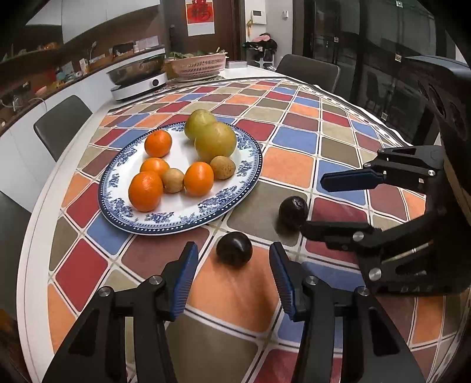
Question: check: width of the dark purple fruit near [234, 246] < 5 centimeters?
Answer: yep

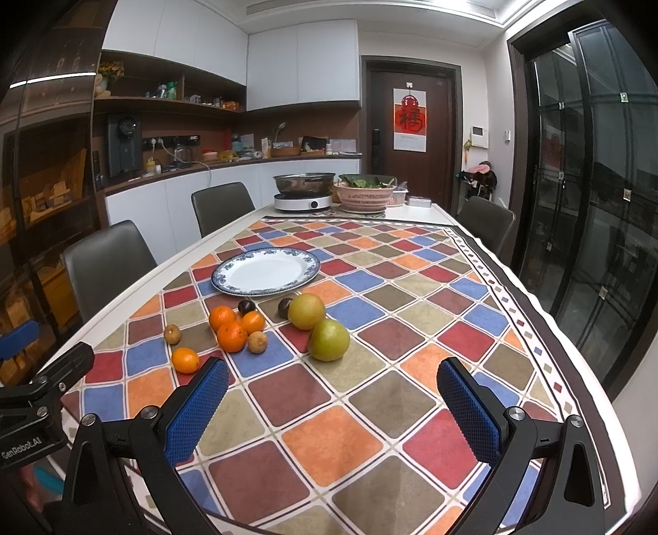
Question: check: width of the yellow-green fruit near [330, 338] < 3 centimeters?
Answer: nope

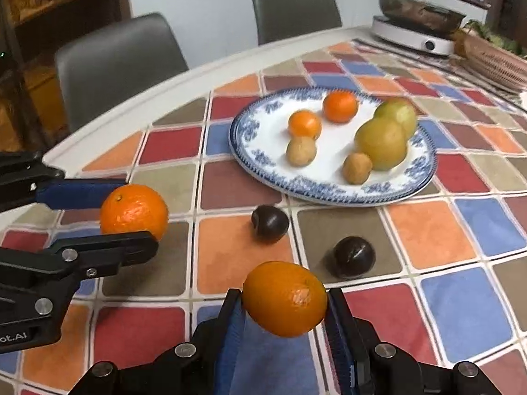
Question: check: width of the large orange near [284, 297] < 2 centimeters?
Answer: nope

